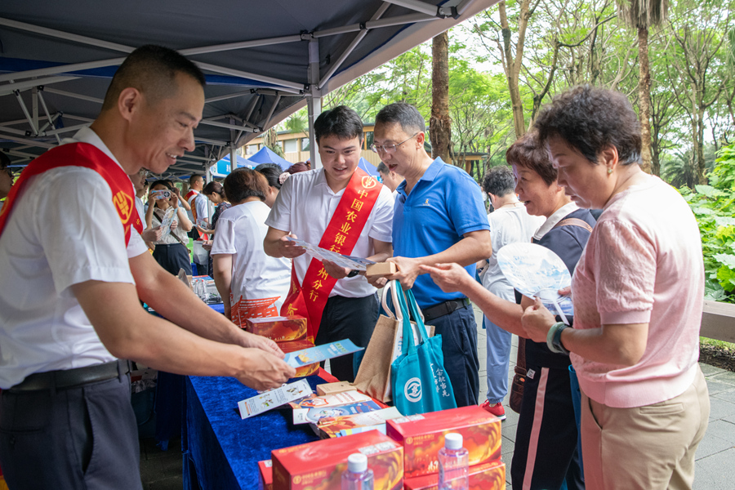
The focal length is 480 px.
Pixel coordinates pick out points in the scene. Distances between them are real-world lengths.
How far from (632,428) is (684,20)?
20.3 metres

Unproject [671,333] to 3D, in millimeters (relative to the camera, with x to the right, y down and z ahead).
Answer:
(765, 223, 1197)

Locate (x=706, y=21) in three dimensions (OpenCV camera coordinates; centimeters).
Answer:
(1164, -766, 1633)

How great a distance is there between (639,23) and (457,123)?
10750mm

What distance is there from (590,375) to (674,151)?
3934 cm

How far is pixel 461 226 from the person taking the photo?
86.4 inches

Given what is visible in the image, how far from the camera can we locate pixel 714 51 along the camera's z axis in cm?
1709

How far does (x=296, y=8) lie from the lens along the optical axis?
10.2 feet

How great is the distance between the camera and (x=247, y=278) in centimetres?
327

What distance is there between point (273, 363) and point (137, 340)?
400 mm

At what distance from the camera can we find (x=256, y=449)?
1.54 metres

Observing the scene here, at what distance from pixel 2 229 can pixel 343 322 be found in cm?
174

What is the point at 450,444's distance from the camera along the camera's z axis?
1.07 m

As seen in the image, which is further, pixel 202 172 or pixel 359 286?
pixel 202 172

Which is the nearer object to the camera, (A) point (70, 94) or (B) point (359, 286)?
(B) point (359, 286)

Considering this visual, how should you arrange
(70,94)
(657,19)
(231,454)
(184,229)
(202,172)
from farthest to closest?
(202,172) → (657,19) → (184,229) → (70,94) → (231,454)

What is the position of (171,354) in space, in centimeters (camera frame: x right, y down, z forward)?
(-47, 26, 113)

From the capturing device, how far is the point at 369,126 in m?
31.8

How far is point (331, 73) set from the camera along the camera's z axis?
4066 millimetres

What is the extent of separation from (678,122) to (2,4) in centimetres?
2979

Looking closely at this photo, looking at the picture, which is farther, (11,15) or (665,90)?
(665,90)

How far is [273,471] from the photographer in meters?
1.09

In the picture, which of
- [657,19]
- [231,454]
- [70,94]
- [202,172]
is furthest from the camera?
[202,172]
